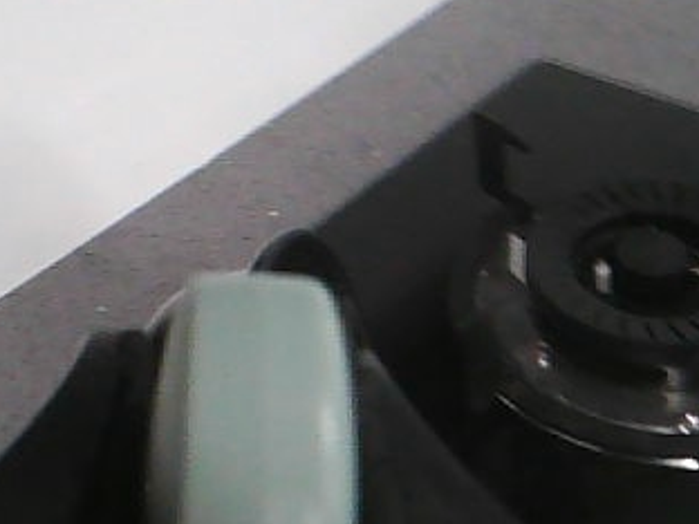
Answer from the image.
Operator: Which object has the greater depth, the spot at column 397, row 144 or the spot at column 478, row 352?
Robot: spot at column 397, row 144
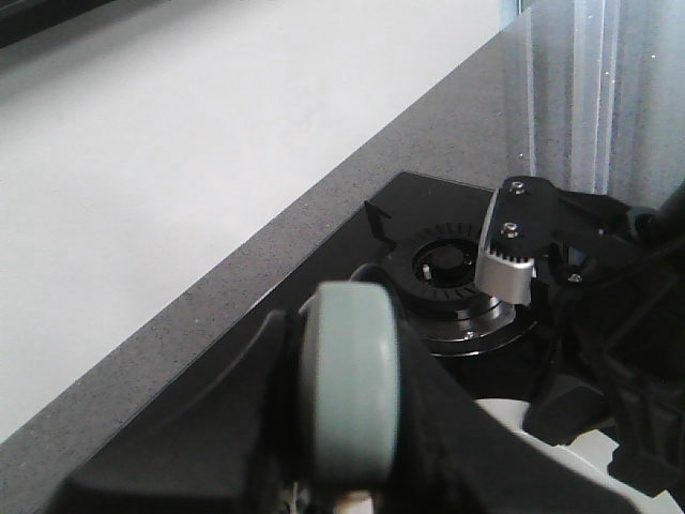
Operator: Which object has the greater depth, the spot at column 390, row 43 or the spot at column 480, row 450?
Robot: spot at column 390, row 43
